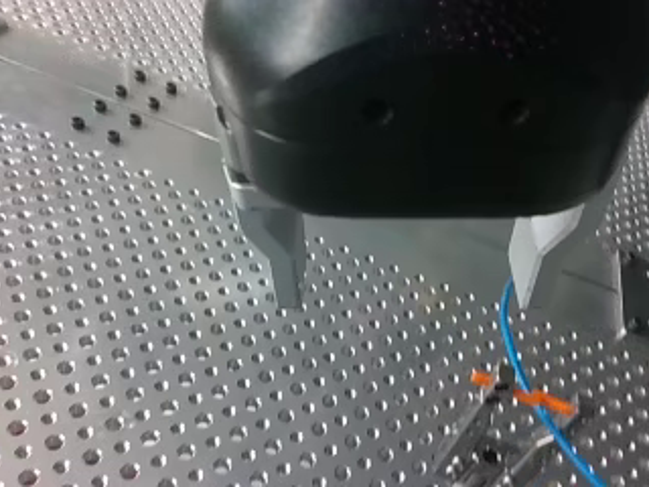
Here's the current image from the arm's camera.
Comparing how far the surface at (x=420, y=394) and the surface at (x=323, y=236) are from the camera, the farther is the surface at (x=323, y=236).
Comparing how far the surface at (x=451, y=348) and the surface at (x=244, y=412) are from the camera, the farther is the surface at (x=451, y=348).
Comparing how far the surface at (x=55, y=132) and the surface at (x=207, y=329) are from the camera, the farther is the surface at (x=55, y=132).
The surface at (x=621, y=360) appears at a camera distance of 17.0 inches.
